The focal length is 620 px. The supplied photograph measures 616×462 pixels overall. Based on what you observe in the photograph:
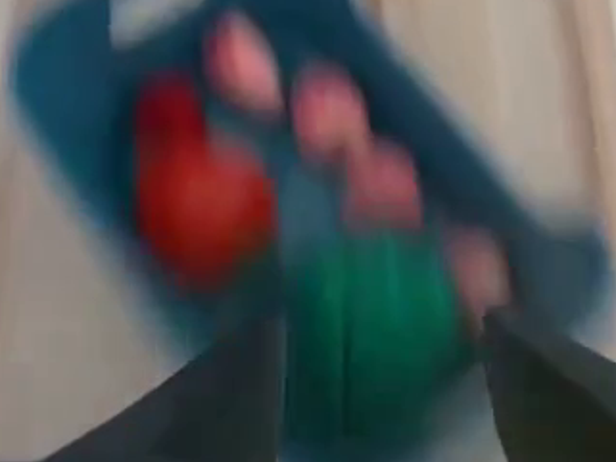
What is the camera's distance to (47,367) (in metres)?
0.200

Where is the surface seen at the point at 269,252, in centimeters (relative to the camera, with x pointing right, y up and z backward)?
(-1.1, -0.6, -18.6)

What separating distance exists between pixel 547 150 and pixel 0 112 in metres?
0.198

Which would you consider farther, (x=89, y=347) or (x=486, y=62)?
(x=486, y=62)

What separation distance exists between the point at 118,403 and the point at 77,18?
4.55 inches

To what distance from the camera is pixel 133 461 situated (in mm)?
58

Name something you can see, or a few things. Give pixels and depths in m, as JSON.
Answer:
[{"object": "teal-blue tub", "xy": [304, 181], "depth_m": 0.193}]

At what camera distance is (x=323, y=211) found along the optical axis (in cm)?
18.8

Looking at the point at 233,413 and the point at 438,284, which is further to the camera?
the point at 438,284

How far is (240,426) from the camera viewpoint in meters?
0.073

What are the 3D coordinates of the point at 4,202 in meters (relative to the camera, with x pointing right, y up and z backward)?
(-0.103, 0.010, -0.215)

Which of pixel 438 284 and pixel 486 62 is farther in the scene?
pixel 486 62

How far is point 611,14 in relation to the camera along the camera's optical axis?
0.240 m

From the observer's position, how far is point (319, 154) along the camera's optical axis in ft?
0.640

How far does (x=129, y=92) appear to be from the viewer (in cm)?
20.3

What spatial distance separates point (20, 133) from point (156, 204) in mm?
72

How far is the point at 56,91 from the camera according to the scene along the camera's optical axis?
0.576ft

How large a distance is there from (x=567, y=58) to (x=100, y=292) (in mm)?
191
